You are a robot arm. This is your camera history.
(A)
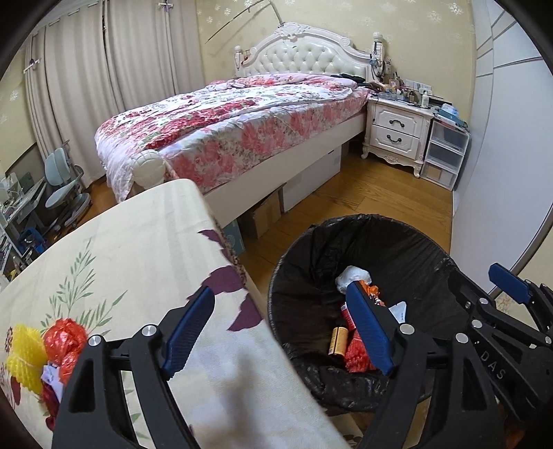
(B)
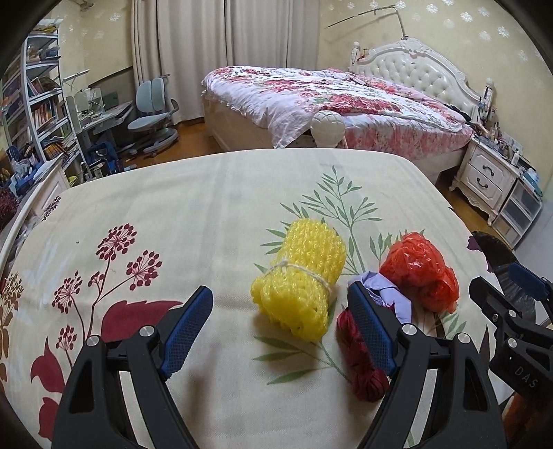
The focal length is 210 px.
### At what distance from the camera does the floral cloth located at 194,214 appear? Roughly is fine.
21 centimeters.

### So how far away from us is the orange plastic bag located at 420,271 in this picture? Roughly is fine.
Around 12 centimeters.

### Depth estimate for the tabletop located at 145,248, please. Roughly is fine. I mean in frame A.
20 centimeters from the camera.

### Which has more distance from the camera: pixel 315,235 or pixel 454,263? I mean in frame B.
Pixel 454,263 lies farther out.

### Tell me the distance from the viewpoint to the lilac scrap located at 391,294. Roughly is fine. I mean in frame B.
The lilac scrap located at 391,294 sits about 13 centimeters away.

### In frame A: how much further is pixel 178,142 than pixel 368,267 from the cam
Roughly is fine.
19 centimeters, approximately.

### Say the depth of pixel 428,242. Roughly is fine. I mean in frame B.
Roughly 13 centimeters from the viewpoint.

